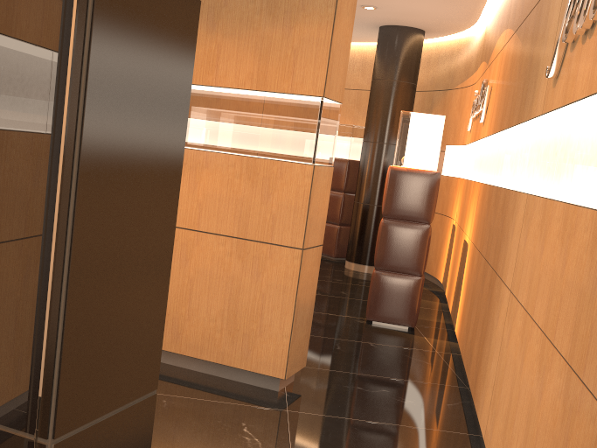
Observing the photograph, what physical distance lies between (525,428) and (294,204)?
2.08 meters

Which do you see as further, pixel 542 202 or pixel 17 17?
pixel 542 202

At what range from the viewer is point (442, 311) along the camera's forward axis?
855 cm

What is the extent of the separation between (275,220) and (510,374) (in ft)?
5.69

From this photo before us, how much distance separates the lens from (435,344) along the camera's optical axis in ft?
22.7

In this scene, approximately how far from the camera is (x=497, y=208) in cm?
532

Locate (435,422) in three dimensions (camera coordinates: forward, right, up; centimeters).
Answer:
(476, 84, -121)

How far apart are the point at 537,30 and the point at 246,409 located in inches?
111

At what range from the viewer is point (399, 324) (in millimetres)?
7314

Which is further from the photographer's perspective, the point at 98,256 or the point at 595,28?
the point at 595,28

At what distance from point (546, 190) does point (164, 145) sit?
7.96 feet

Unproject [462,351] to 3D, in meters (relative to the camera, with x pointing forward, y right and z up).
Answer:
(6.11, 1.28, -0.99)

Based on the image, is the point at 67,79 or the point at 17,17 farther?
the point at 67,79

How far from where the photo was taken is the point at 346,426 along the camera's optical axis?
175 inches

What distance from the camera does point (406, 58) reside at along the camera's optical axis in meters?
10.5

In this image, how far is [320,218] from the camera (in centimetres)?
497

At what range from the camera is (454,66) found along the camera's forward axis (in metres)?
10.7

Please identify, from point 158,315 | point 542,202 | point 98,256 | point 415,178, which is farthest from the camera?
point 415,178

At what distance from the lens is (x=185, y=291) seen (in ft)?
16.5

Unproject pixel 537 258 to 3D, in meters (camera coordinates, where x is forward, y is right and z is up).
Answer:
(3.53, 1.06, -0.16)

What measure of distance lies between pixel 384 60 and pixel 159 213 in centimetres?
928

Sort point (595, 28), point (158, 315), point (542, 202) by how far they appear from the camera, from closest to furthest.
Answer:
point (158, 315) → point (595, 28) → point (542, 202)

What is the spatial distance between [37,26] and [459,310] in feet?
20.3
